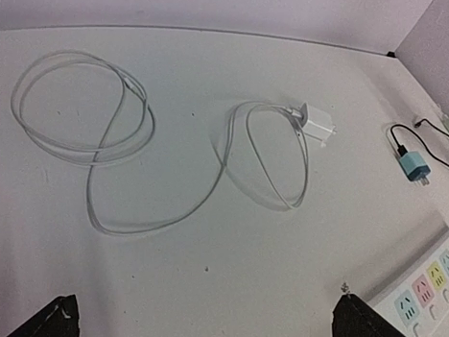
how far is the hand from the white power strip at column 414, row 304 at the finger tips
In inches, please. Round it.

13 in.

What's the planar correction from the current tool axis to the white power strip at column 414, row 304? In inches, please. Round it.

9 in to the right, 7 in down.

